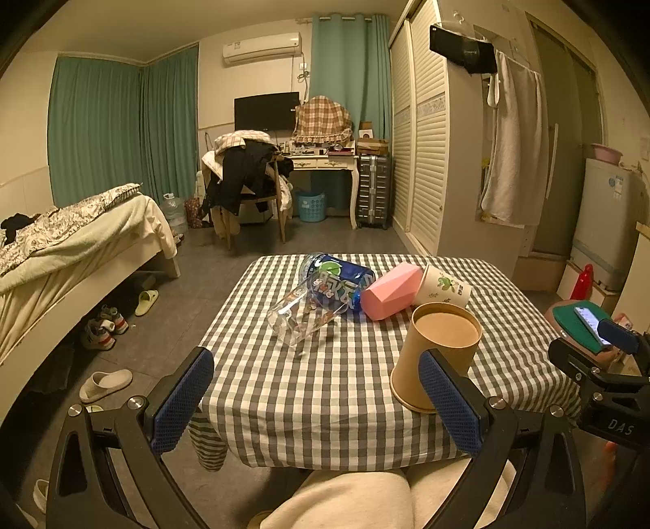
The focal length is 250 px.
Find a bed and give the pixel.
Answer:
(60,252)

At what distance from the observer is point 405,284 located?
0.345 metres

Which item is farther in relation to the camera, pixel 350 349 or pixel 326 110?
pixel 326 110

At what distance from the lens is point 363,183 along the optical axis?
2.158 meters

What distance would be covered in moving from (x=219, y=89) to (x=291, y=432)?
3235 mm

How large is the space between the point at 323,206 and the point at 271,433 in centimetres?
247.5

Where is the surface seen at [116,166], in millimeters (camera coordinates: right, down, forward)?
(-2478, -1397, 2125)

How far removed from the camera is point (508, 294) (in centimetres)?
38.4

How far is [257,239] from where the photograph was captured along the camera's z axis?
84.46 inches

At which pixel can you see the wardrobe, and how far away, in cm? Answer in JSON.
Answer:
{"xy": [421, 142], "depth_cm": 149.0}

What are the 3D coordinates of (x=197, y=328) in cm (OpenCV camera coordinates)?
(-58.0, 24.1, 111.2)

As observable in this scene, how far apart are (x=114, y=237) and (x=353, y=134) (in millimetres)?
2316

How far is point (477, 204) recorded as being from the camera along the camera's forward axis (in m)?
1.074

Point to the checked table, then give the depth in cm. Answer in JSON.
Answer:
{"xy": [317, 390], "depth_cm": 25.1}

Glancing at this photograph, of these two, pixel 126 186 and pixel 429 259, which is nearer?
pixel 429 259

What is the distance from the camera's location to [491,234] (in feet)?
3.723

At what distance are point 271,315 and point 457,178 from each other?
3.874ft

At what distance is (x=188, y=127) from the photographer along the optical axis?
241.6 centimetres

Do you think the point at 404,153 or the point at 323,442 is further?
the point at 404,153

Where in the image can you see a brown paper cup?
(414, 361)

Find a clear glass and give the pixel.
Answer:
(304, 315)

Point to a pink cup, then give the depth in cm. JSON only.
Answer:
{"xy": [391, 290], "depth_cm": 33.6}

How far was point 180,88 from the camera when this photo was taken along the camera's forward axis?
215.0cm
